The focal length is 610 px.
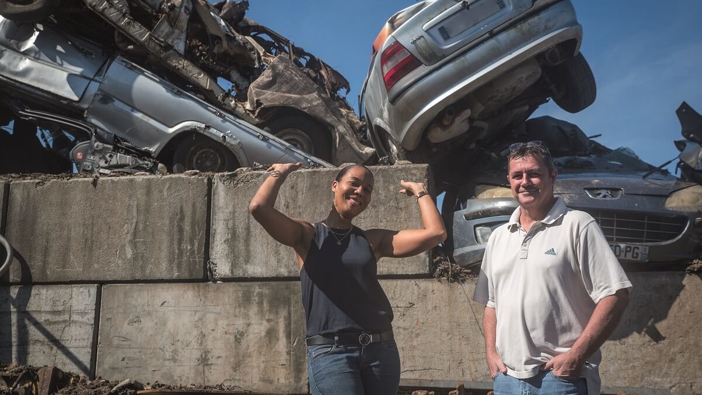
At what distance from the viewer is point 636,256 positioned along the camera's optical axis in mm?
3857

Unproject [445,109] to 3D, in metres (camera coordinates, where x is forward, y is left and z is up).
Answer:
(4.59, -0.71, 0.67)

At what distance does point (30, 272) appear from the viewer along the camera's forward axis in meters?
4.72

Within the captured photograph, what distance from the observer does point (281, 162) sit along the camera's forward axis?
585cm

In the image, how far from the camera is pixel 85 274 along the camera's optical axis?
4613mm

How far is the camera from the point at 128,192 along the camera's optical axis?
4.69 metres

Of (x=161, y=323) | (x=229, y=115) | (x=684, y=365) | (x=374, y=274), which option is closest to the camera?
(x=374, y=274)

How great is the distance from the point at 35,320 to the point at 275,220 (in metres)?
3.07

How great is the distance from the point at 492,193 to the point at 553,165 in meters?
2.00

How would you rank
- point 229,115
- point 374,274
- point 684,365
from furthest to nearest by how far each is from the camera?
point 229,115 → point 684,365 → point 374,274

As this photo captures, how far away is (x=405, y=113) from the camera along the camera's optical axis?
4.67 meters

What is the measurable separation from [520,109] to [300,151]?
2.08m

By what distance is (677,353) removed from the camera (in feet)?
12.3

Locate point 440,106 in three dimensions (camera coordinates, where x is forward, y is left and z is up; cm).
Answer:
(448, -66, 67)

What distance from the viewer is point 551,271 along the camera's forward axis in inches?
83.0

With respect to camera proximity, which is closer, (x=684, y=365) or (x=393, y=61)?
(x=684, y=365)

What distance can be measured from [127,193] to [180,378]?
1460mm

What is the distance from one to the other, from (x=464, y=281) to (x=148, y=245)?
2342 mm

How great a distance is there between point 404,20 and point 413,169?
4.41ft

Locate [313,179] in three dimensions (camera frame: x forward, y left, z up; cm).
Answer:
(443, 28, 13)

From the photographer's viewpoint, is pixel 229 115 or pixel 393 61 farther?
pixel 229 115

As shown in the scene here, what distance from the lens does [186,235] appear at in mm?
4527
